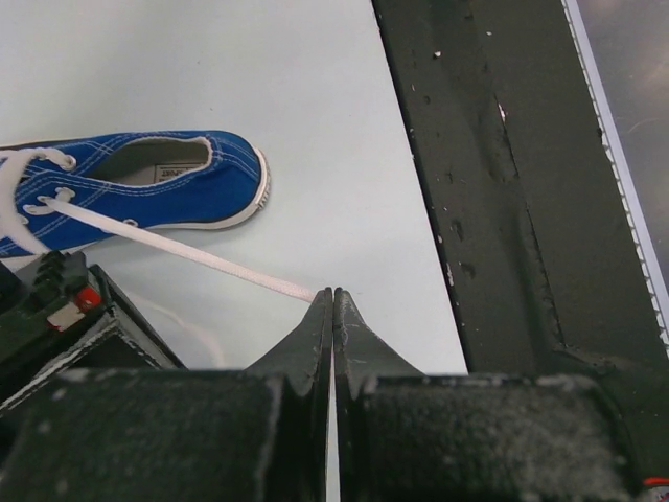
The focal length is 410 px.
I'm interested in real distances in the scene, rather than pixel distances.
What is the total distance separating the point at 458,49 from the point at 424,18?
3.3cm

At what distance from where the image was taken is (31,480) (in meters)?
0.030

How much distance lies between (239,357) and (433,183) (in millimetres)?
181

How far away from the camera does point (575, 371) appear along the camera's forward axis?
0.256m

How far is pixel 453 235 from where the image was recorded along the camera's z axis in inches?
10.76

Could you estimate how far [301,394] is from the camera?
4.2cm

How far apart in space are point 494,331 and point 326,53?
22.6cm

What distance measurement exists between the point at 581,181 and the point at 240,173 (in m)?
0.216

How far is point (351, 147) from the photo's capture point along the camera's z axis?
0.287 metres

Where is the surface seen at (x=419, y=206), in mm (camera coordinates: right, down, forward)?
(56, -32, 279)

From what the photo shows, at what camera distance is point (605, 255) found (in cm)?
25.8

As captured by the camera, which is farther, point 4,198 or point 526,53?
point 526,53

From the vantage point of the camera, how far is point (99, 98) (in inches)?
12.37

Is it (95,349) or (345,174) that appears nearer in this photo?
(95,349)

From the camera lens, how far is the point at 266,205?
29.2 cm

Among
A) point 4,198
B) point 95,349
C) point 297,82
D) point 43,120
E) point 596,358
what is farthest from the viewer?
point 43,120

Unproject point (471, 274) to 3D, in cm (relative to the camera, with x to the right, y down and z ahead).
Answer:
(8.8, 1.3, 27.0)

